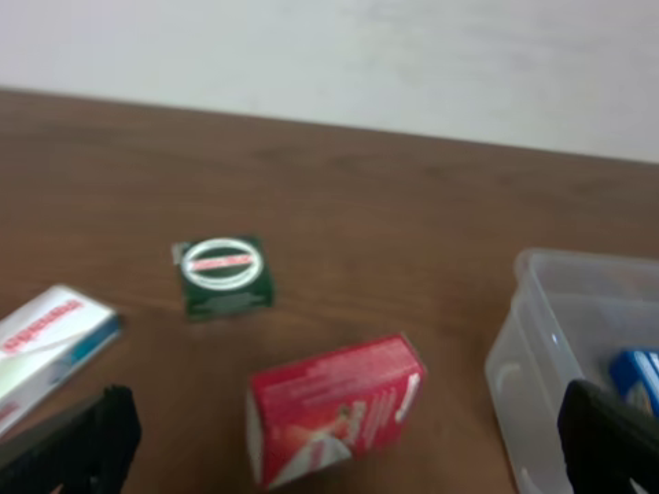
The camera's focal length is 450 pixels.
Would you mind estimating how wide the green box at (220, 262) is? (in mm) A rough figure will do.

For the green box at (220, 262), the width is 61 mm.

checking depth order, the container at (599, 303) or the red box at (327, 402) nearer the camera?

Of the two, the container at (599, 303) and the red box at (327, 402), the one nearest the camera is the red box.

